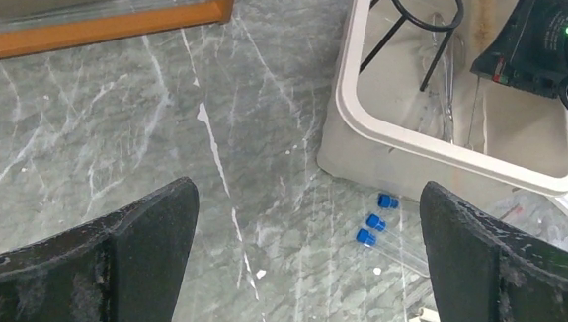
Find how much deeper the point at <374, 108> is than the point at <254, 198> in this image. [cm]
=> about 7.0 cm
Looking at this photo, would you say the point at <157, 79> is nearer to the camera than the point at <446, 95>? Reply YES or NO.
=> YES
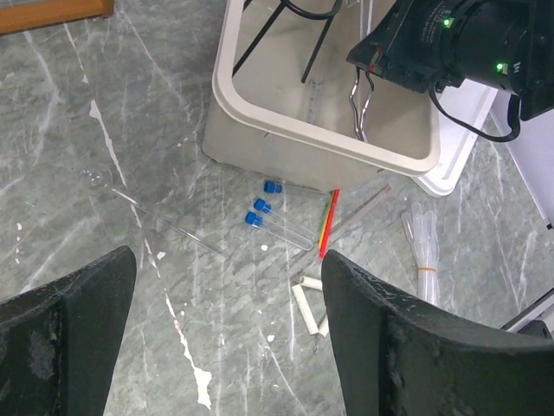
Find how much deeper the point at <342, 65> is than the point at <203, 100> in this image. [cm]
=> about 8.9 cm
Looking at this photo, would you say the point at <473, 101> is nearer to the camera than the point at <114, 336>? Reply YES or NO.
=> NO
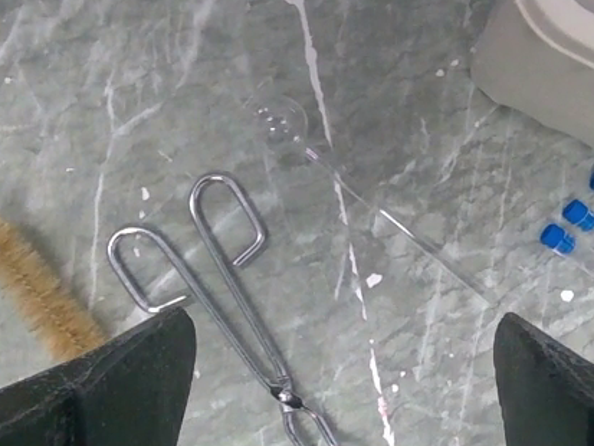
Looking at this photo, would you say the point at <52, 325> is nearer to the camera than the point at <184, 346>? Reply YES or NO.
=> NO
